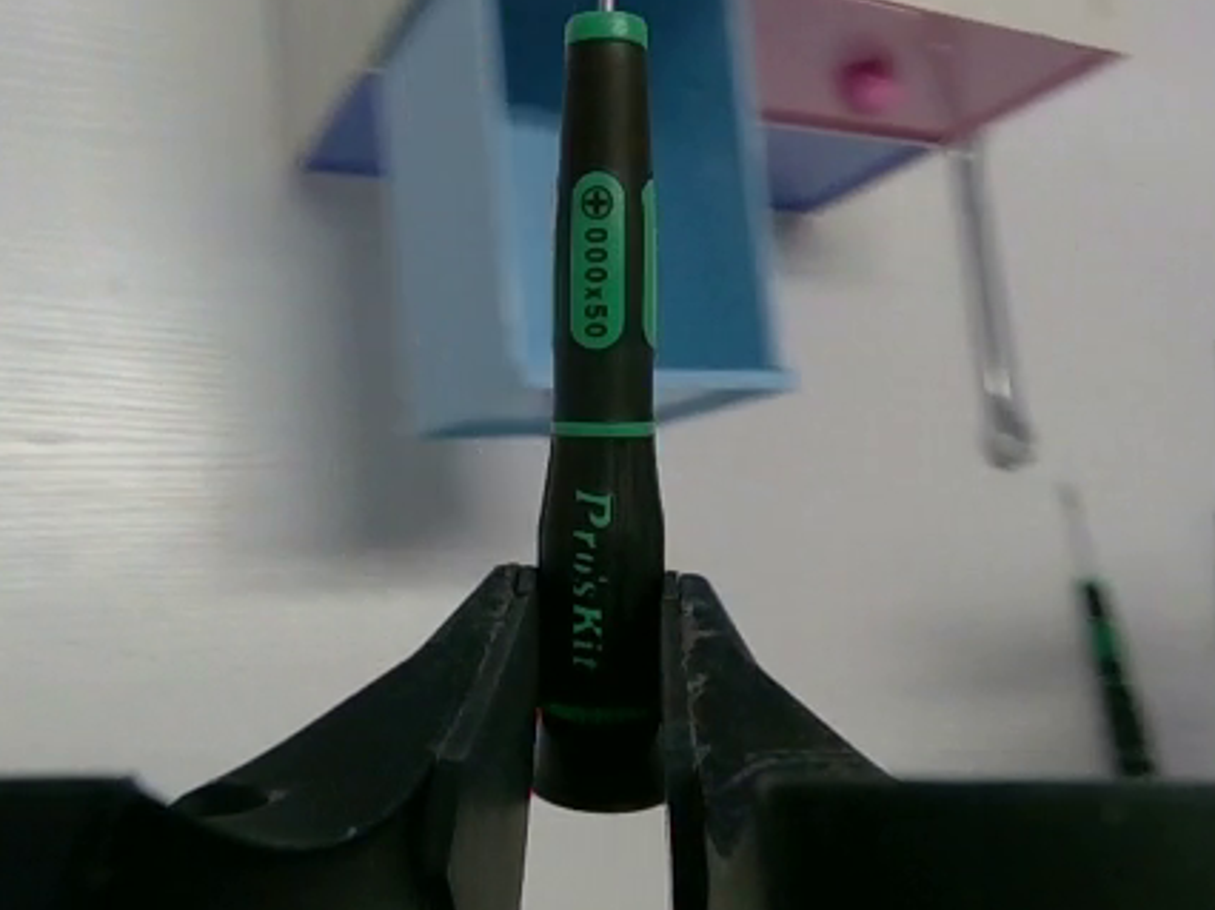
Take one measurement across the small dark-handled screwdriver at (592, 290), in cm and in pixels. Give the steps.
Real size ≈ 1.2 cm
Edge pixels: (554, 290), (654, 291)
Apparent size = √((654 - 554)² + (291 - 290)²) = 100 px
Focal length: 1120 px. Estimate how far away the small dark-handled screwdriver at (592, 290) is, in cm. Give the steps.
Distance from the camera = focal length · real size / apparent size = 1120 · 1.2 / 100 = 13.4 cm
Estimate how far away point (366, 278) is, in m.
0.386
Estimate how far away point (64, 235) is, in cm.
33.9
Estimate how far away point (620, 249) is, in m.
0.136
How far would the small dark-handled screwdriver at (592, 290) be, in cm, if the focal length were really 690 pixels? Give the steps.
Distance from the camera = focal length · real size / apparent size = 690 · 1.2 / 100 = 8.3 cm
